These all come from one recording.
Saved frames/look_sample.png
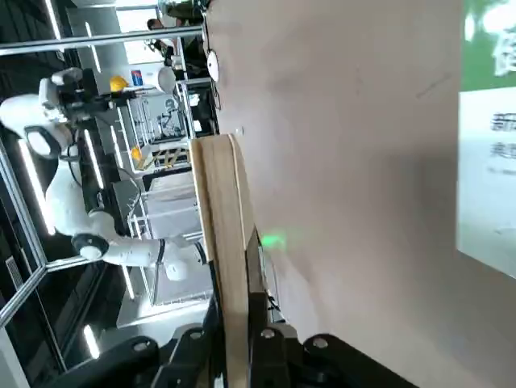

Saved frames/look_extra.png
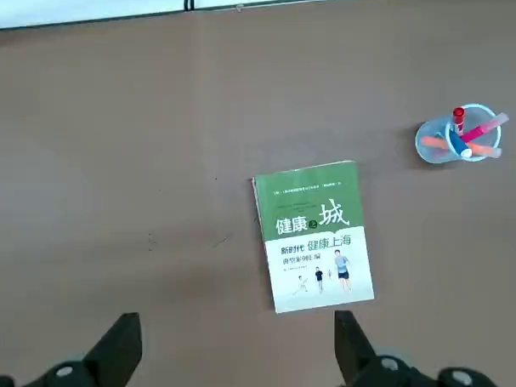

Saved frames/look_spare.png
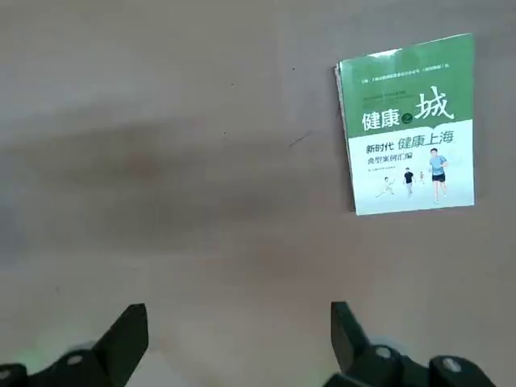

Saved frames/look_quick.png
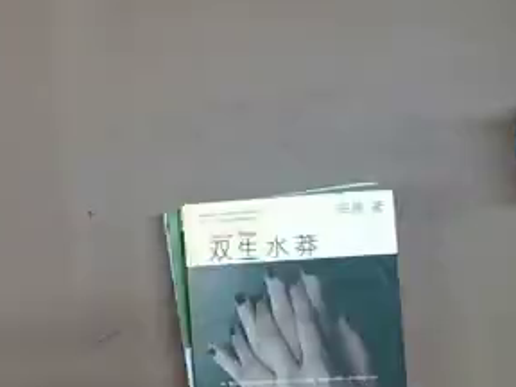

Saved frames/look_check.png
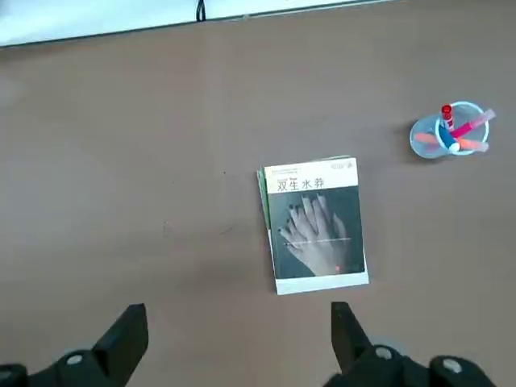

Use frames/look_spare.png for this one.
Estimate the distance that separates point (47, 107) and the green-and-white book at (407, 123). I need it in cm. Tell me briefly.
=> approx 64.1 cm
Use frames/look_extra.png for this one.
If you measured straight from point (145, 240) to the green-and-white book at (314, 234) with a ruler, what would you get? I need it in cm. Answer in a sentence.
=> The distance is about 30.2 cm.
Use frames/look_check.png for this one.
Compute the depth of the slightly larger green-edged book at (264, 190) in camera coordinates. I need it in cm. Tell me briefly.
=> Roughly 58.9 cm.
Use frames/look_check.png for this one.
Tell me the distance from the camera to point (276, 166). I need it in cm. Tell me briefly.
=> Roughly 57.1 cm from the viewpoint.
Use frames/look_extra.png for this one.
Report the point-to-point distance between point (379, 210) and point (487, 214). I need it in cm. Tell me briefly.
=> 20.9 cm
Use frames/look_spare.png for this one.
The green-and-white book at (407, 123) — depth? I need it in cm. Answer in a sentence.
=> That's 45.5 cm.
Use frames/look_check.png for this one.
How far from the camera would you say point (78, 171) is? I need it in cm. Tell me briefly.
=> Around 63.0 cm.
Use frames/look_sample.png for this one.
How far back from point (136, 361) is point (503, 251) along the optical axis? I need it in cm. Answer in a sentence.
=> My estimate is 12.5 cm.
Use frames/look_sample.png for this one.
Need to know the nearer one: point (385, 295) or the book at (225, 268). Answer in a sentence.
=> It's the book at (225, 268).
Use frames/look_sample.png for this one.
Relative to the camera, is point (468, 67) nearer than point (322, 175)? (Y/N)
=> Y.
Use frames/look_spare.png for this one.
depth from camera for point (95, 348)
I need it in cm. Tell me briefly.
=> Roughly 10.5 cm.
